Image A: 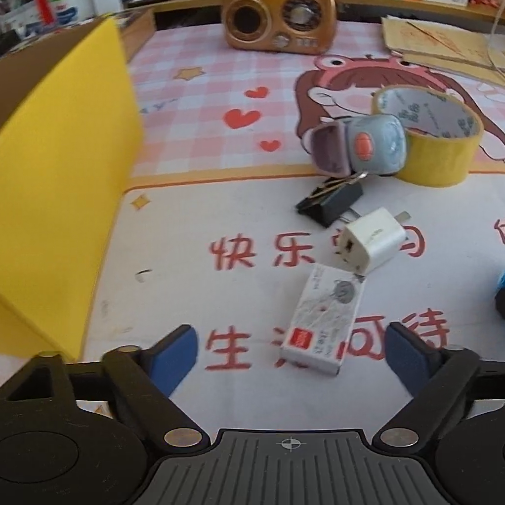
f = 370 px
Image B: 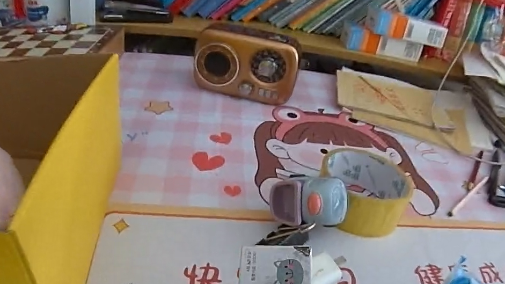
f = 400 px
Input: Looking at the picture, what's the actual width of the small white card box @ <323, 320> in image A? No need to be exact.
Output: About 3 centimeters.
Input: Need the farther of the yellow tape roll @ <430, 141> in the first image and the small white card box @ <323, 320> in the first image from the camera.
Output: The yellow tape roll.
